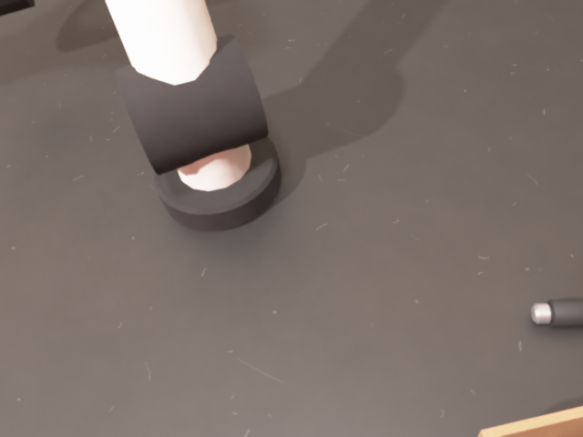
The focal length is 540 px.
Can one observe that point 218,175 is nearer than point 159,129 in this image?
No

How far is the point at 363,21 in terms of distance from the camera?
763mm

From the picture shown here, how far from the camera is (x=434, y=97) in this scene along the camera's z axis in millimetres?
648

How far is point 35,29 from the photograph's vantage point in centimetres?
85.6

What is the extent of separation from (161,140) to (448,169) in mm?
299

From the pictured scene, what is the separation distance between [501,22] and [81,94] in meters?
0.57

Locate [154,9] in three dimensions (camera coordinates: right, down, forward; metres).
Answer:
(-0.109, -0.166, 0.437)

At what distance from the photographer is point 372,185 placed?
1.893ft

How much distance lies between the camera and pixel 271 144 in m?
0.58

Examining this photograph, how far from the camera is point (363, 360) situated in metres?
0.46

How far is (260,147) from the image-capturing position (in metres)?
0.58

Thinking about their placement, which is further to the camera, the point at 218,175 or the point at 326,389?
the point at 218,175

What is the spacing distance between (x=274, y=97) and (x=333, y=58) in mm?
104

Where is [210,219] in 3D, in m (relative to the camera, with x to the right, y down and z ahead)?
(-0.080, 0.001, 0.548)

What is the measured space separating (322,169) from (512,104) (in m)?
0.24

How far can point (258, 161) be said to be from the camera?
57.1 centimetres

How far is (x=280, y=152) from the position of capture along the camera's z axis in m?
0.62

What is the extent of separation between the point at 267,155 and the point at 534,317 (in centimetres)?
30.2

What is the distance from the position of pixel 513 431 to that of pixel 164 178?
15.79 inches

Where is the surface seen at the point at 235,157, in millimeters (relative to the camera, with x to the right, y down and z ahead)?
(-55, -60, 538)
